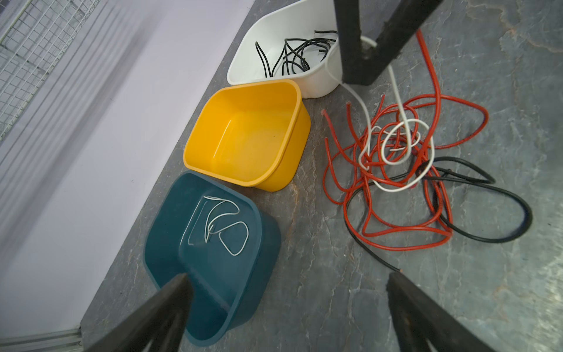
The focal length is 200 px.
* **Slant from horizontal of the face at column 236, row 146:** 2 degrees
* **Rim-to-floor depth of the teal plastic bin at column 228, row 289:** 6cm
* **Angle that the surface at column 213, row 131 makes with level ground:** 79 degrees
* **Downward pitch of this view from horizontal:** 50 degrees
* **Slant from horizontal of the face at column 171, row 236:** 80 degrees
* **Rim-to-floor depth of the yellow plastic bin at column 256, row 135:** 6cm
